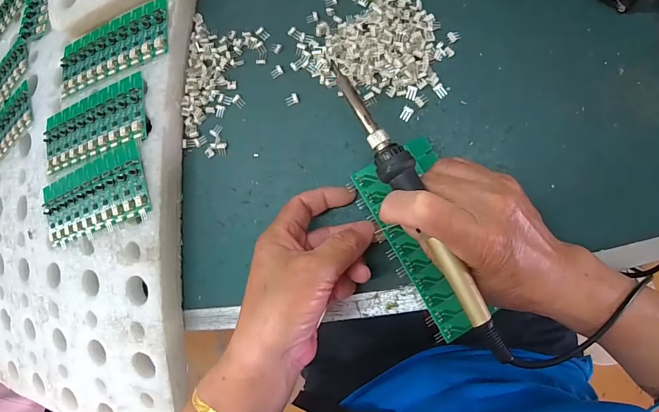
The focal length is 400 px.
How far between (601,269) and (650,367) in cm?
10.1

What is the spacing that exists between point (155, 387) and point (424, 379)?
0.258 metres

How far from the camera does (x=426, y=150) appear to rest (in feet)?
0.954

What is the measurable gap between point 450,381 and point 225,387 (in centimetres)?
23.8

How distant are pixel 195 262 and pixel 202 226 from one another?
0.033 meters

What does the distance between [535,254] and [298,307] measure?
142mm

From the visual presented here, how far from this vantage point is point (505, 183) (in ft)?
0.732

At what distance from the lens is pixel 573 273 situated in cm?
22.2

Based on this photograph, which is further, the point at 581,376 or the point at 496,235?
the point at 581,376

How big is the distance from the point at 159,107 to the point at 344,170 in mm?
163

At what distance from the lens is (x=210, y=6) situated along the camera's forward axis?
1.101 feet

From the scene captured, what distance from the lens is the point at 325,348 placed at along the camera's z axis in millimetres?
480

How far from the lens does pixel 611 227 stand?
10.25 inches

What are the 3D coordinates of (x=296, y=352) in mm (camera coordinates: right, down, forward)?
(-19, 88, 231)

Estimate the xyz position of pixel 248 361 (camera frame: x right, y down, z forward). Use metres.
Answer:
(-0.045, 0.087, 0.211)

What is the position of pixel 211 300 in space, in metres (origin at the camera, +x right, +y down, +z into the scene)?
(-0.101, 0.081, 0.331)

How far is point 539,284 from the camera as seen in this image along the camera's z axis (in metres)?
0.214

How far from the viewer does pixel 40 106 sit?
344 mm

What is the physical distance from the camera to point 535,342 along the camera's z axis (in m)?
0.415
